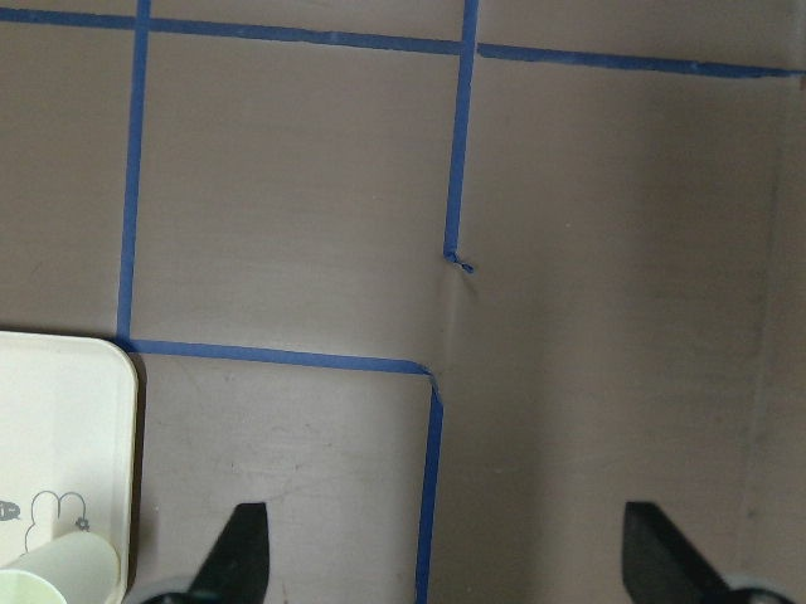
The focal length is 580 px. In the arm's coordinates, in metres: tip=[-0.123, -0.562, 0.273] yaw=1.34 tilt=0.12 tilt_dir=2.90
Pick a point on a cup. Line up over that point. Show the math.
Cup: at (73, 569)
Going straight down, the gripper lands at: (425, 381)
Offset right in the picture ~ -0.242 m
Offset up in the picture ~ -0.116 m
Picture right, in the arm's axes = (cos(yaw), sin(yaw)) = (cos(1.34), sin(1.34)) = (0.229, 0.973)
Picture up, in the arm's axes = (-sin(yaw), cos(yaw)) = (-0.973, 0.229)
Move = offset right * picture right + offset up * picture up = -0.242 * (0.229, 0.973) + (-0.116) * (-0.973, 0.229) = (0.057, -0.262) m
Target = tip + move = (-0.123, -0.562) + (0.057, -0.262) = (-0.066, -0.824) m
Distance to move = sqrt(0.057**2 + (-0.262)**2) = 0.268 m
Already lined up (within 0.02 m)? 0.268 >= 0.02, so no
